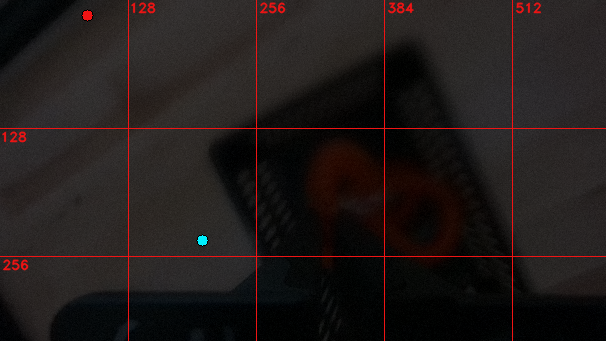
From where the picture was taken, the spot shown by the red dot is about 22.9cm away.
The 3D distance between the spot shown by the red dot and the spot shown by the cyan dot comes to 18.1cm.
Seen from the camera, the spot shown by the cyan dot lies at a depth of 23.6cm.
